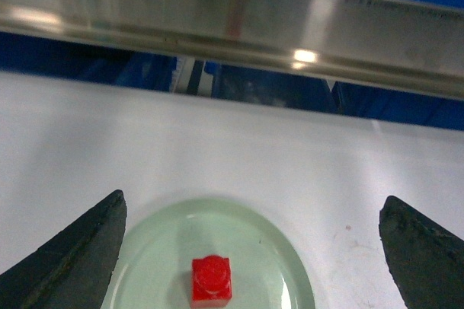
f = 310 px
Operator: Report the distance the green plate @ x=281, y=247 lies ahead of the fingertips along the gripper's heading.
Robot: ~4.9 in
Operator: What vertical jog, in the gripper frame, puts the fingertips in line with the red block @ x=211, y=278?
Robot: down 5.4 in
Operator: The green plate @ x=281, y=247: lateral and vertical shift needed to align the TCP?
Robot: right 1.7 in / down 6.8 in
Operator: For alignment with the red block @ x=211, y=278, what lateral step should the arm take?
Robot: left 0.8 in
Operator: Looking at this photo, what's the depth of the red block @ x=211, y=278?
Robot: ~9.0 in
